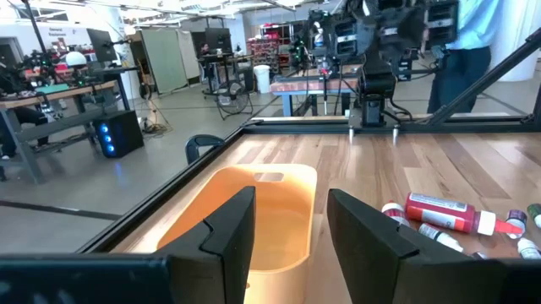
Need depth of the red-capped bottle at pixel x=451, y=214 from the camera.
33.8 centimeters.
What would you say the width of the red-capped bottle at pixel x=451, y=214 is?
3.4 centimeters.
